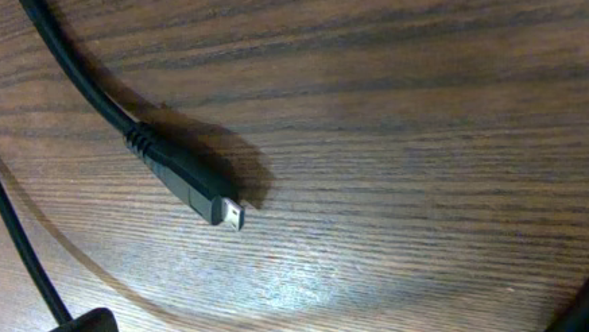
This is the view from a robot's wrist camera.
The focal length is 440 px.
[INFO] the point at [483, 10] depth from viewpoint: 7.9 centimeters
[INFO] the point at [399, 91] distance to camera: 9.4 centimeters
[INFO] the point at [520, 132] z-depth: 8.2 centimeters
